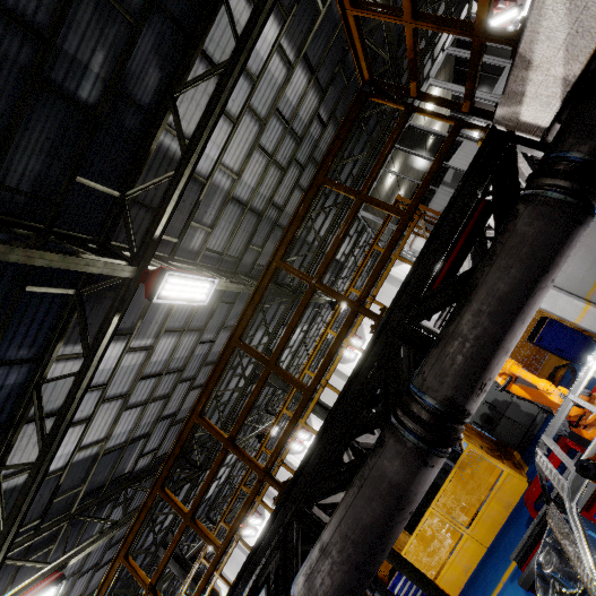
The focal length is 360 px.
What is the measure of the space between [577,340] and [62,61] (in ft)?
41.9

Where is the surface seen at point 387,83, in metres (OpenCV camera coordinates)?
(0.89, -2.16, 3.54)

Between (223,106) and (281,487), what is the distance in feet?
17.5

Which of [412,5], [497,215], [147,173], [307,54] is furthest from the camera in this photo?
[307,54]

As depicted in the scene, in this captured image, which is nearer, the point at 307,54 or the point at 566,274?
the point at 307,54

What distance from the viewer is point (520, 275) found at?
8.62ft

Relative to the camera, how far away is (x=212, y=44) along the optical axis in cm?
609

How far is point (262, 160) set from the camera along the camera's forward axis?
9108 mm

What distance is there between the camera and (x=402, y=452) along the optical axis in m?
2.85

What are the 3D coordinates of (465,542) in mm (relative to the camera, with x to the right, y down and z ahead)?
(4265, 6233, 9932)

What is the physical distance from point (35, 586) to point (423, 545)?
30.6ft

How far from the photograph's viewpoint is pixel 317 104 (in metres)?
9.94

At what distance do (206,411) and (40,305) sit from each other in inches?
357

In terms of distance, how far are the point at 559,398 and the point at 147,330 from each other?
8169mm

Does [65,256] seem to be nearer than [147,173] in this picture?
Yes

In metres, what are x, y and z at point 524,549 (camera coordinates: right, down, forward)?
(4.39, 4.87, 7.61)

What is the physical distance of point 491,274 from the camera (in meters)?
2.74

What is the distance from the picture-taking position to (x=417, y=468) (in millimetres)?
2817

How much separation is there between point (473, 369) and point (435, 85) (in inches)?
430

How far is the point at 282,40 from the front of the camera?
24.6 ft

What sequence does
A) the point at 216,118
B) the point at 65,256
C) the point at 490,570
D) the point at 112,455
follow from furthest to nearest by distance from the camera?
the point at 112,455, the point at 490,570, the point at 216,118, the point at 65,256

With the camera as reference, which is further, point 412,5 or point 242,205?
point 242,205

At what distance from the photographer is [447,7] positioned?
11.6 m
